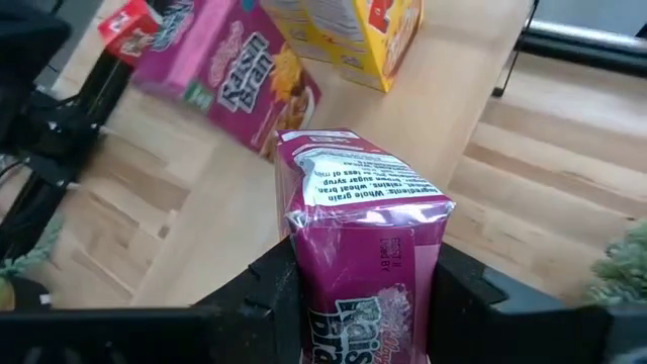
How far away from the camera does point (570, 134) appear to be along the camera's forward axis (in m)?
0.34

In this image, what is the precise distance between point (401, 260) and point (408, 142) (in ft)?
0.59

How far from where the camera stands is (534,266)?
324 mm

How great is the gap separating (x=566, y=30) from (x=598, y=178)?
165mm

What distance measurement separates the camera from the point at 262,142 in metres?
0.23

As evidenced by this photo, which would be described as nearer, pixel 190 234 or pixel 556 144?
pixel 190 234

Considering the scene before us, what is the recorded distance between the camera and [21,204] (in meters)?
0.55

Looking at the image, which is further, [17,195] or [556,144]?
[17,195]

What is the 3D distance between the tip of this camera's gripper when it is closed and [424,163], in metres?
0.14

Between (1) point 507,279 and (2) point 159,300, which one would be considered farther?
(2) point 159,300

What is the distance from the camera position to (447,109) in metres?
0.24

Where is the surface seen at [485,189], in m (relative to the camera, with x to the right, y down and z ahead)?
(0.169, 0.008, 0.355)

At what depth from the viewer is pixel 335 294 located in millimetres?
74

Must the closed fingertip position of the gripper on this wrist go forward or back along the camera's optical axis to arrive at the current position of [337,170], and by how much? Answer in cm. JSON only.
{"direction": "back", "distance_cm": 2.0}

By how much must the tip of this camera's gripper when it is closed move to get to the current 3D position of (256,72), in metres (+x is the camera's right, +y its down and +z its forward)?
(-0.055, -0.086, 0.092)

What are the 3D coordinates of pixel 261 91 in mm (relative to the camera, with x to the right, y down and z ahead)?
(-43, -58, 210)

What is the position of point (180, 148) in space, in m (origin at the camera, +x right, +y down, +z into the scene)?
(-0.226, -0.052, 0.497)

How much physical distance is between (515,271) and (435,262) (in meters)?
0.30

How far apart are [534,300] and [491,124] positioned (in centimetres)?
35.1

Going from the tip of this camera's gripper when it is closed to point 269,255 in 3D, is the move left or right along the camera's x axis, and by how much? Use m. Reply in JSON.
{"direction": "left", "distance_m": 0.025}

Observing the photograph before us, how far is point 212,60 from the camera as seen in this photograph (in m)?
0.17

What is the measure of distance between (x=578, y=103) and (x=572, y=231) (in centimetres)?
13.6

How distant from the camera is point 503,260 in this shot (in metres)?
0.33

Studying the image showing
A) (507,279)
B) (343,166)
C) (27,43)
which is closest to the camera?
(507,279)

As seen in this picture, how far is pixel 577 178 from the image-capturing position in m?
0.33

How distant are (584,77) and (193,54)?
1.285 ft

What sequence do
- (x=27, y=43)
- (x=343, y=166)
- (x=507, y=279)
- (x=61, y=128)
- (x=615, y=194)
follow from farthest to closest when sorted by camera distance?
(x=61, y=128), (x=615, y=194), (x=27, y=43), (x=343, y=166), (x=507, y=279)
